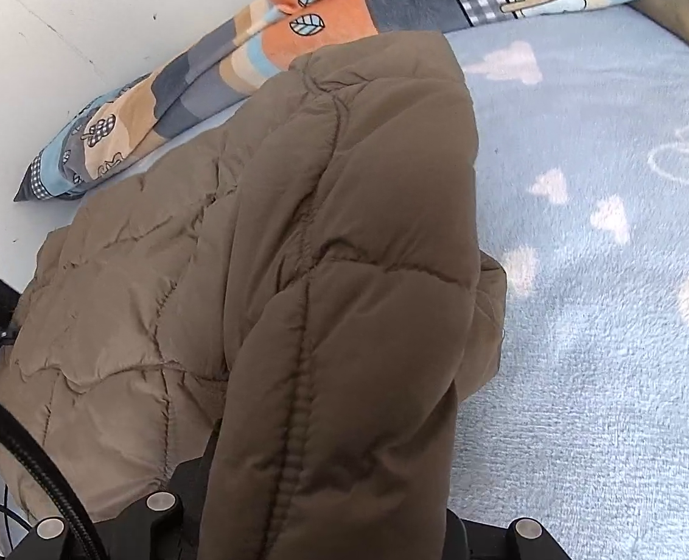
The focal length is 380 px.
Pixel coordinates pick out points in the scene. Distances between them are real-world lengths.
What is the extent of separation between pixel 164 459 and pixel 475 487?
5.23 inches

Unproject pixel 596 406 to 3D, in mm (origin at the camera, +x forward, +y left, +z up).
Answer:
(129, -112, -48)

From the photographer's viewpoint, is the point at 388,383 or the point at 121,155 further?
the point at 121,155

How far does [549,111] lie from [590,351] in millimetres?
202

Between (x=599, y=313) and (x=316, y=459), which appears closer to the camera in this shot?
(x=316, y=459)

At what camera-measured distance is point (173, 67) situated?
58.1 cm

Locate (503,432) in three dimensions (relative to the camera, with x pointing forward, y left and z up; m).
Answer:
(0.144, -0.072, -0.063)

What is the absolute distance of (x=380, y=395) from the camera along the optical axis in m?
0.069

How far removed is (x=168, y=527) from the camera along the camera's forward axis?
6.1 cm

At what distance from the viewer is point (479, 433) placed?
149 mm

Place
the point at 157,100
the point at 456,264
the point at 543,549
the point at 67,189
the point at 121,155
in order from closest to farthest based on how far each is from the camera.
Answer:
the point at 543,549 → the point at 456,264 → the point at 157,100 → the point at 121,155 → the point at 67,189

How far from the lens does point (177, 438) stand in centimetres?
13.2

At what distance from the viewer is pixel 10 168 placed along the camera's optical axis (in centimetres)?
76.0

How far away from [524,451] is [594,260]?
0.342ft

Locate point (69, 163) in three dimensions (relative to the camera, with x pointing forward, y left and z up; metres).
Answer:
(0.709, 0.651, 0.319)

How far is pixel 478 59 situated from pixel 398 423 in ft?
1.345

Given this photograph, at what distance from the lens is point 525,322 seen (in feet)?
0.554

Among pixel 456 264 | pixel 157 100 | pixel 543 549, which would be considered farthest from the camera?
pixel 157 100

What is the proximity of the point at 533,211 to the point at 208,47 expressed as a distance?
59.9 centimetres

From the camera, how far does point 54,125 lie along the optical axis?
88.7 centimetres

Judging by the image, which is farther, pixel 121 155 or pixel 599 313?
pixel 121 155

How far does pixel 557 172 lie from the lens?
8.26 inches

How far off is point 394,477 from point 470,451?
103 mm
